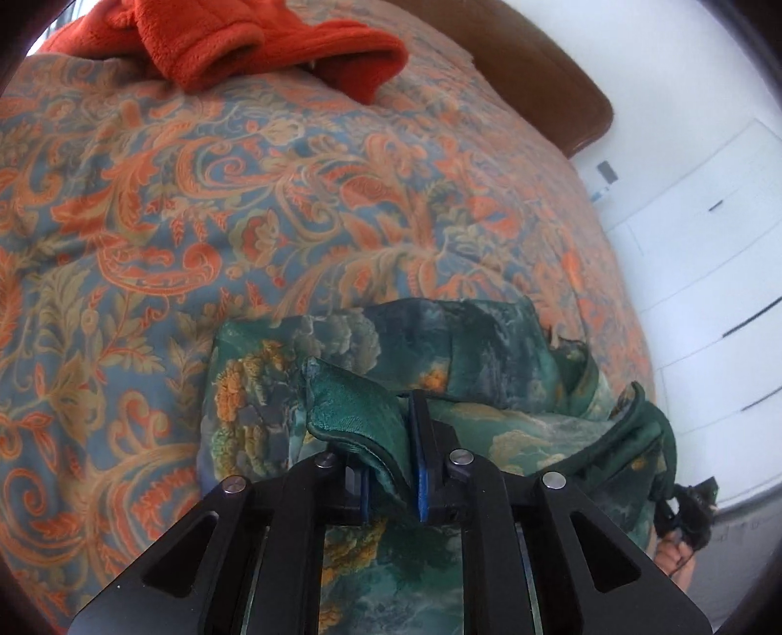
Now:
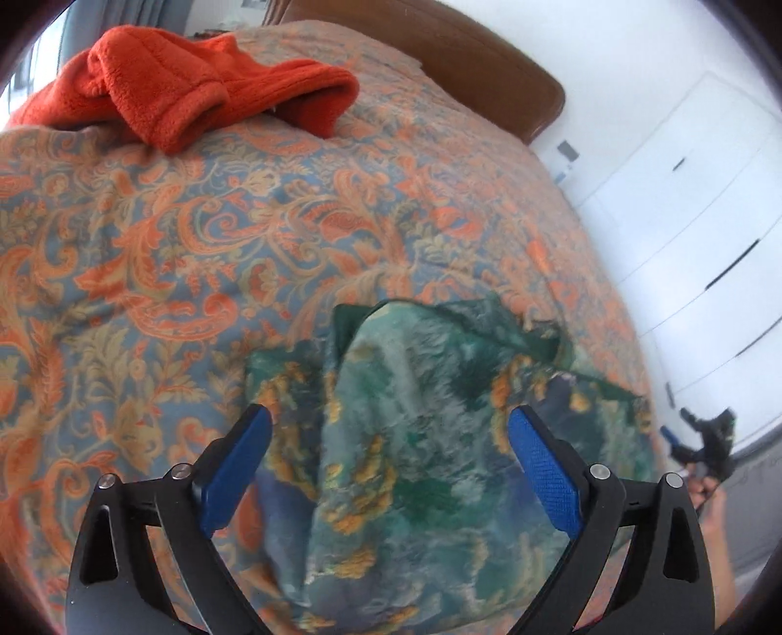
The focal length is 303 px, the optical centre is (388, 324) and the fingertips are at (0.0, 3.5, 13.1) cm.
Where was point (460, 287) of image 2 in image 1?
[490, 286]
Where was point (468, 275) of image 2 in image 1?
[499, 274]
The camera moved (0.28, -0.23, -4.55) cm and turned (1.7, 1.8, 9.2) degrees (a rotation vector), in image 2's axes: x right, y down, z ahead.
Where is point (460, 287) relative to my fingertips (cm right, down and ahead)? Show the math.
In image 1: (490, 286)
Lens distortion: too large to triangulate
Estimated depth ~ 34.1 cm
Right of the camera ~ 8.4 cm
Down from the camera ~ -4.2 cm
Offset = (right, down, depth) - fingertips = (8.4, -4.2, 34.1) - (0.0, 3.5, 13.1) = (8.4, -7.7, 21.0) cm
Is that point where the fingertips would close? no
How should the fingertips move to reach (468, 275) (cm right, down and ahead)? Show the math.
In image 1: (499, 274)
Lens distortion: too large to triangulate
Estimated depth ~ 36.1 cm
Right of the camera ~ 9.9 cm
Down from the camera ~ -6.1 cm
Offset = (right, down, depth) - fingertips = (9.9, -6.1, 36.1) - (0.0, 3.5, 13.1) = (9.9, -9.6, 23.0) cm
Is that point where the fingertips would close? no
